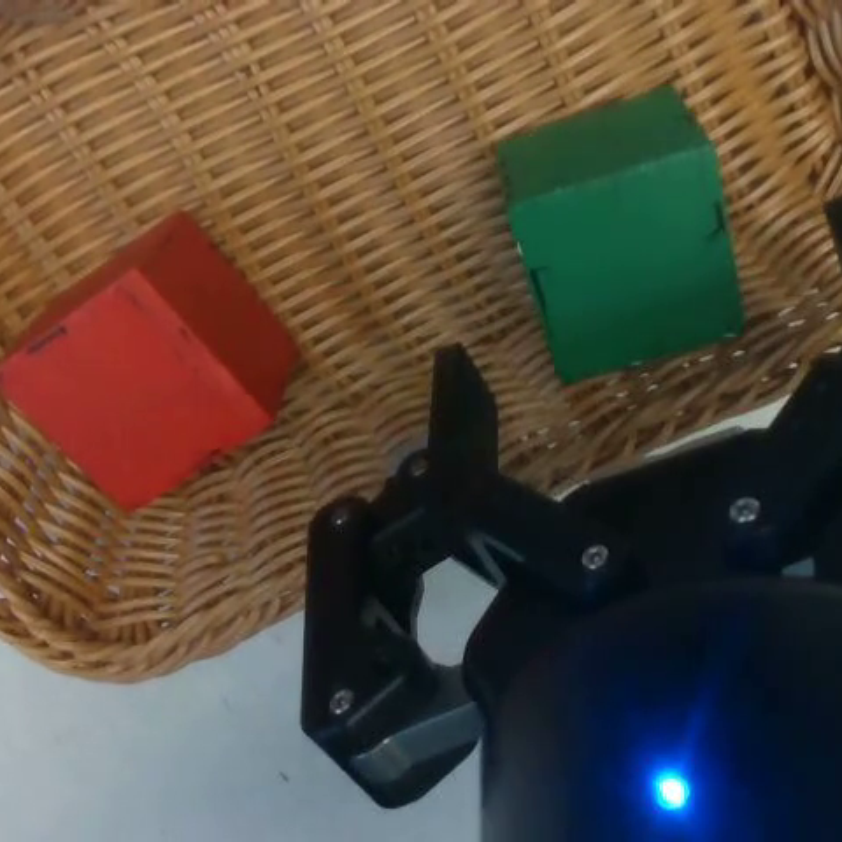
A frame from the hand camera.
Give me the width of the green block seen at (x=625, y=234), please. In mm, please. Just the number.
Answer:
48
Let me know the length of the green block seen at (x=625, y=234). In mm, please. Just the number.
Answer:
70
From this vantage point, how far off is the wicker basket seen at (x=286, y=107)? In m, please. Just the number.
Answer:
0.286
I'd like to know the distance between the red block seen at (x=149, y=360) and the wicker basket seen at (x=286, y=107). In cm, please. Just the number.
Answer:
8.0
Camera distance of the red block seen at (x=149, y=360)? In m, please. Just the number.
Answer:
0.258
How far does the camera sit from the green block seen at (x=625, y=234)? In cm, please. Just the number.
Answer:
25.2
